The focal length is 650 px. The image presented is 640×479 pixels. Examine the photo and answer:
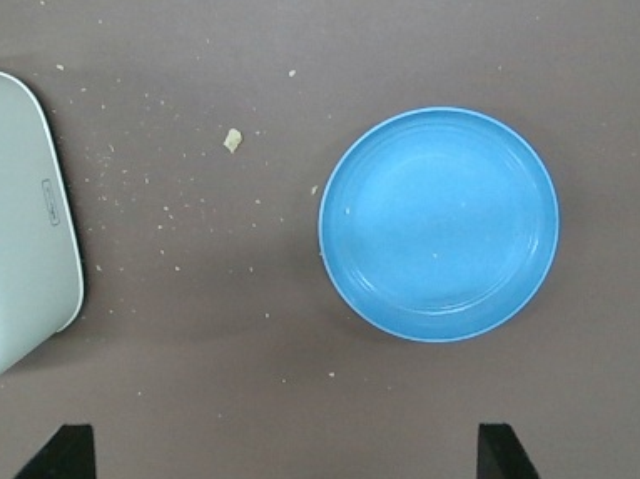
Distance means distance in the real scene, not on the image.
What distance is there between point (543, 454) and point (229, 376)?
29.5 centimetres

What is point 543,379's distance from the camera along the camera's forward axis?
23.01 inches

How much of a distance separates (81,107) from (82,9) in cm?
8.1

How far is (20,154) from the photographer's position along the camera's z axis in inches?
19.11

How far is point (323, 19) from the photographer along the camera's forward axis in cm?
52.0

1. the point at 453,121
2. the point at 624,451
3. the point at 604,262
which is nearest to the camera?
the point at 453,121

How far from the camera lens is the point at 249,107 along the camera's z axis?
539 mm

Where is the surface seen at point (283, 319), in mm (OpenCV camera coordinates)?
(-32, 70, 581)

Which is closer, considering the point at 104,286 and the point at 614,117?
the point at 614,117

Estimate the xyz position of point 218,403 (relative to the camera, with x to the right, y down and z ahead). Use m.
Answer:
(-0.092, 0.148, 0.601)

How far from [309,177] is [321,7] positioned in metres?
0.141

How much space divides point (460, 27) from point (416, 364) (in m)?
0.294

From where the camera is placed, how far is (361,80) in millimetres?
531

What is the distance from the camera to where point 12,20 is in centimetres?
52.9

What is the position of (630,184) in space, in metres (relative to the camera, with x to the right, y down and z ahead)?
(0.264, -0.047, 0.542)

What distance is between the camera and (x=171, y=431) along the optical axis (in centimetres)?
60.9

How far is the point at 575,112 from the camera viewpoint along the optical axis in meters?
0.530

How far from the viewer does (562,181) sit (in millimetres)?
544

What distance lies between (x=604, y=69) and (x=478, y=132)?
11.7 cm

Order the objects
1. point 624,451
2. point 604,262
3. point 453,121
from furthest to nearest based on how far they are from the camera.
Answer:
point 624,451, point 604,262, point 453,121

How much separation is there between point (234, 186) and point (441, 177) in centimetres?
17.6

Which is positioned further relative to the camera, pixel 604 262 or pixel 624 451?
pixel 624 451
